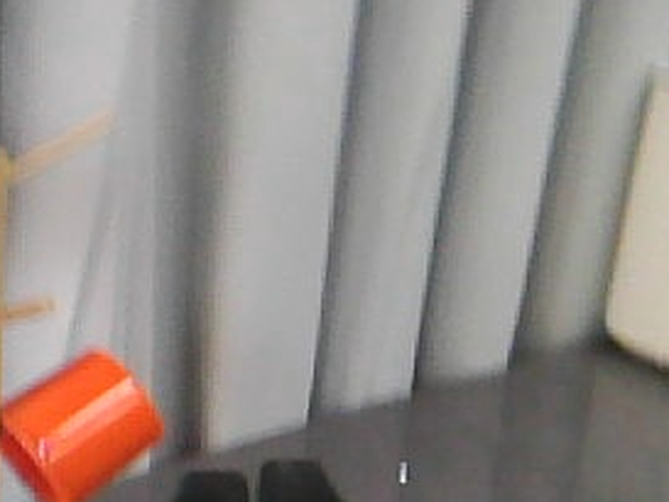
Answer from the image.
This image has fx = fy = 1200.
**Find the depth of the spot at column 356, row 23. No need to be exact.**
Estimated at 816 mm.

**Which one is more distant from the lens: the spot at column 432, row 199 or the spot at column 628, row 177?**
It's the spot at column 628, row 177.

**Checking: how far is the spot at column 192, row 263 from my camera right now? No need to be exact.**
Maybe 783 mm.

**distance the spot at column 131, row 285 and the spot at column 356, row 23
No need to be exact.**
The distance is about 236 mm.

